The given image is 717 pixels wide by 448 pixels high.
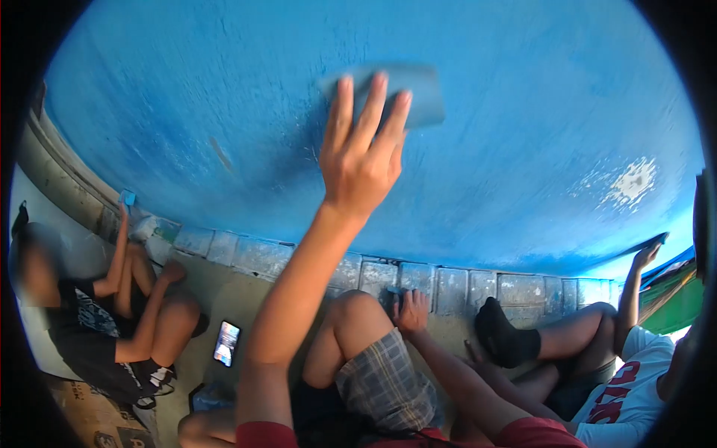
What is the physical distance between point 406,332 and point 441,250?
0.22 metres

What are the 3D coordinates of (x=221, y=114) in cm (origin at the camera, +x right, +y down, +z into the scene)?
(-18.6, -15.2, 23.6)

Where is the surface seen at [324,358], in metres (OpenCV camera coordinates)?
(-0.083, 0.292, 0.446)

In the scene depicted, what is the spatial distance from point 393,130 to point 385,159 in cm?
3.0

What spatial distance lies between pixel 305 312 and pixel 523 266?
641mm

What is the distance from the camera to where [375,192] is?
0.22 m

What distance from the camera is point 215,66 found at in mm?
168

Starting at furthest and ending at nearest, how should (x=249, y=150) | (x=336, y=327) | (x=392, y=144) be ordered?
(x=336, y=327)
(x=249, y=150)
(x=392, y=144)

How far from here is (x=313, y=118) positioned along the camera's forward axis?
0.24m

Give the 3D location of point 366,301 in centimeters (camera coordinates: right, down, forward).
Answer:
(1.1, 16.2, 48.6)

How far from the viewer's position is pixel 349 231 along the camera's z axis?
262 mm

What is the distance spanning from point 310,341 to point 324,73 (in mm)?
525

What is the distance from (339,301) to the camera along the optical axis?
0.49 metres

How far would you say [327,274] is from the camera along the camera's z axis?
262mm

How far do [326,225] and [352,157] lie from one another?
8.5cm

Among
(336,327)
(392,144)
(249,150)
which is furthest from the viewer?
(336,327)

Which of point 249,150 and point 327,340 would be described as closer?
point 249,150

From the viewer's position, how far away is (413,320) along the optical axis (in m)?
0.53

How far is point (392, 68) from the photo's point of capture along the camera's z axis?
0.17m

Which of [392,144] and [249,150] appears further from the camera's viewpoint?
[249,150]

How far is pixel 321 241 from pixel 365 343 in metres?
0.29

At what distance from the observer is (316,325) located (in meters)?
0.50

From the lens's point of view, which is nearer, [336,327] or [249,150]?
[249,150]
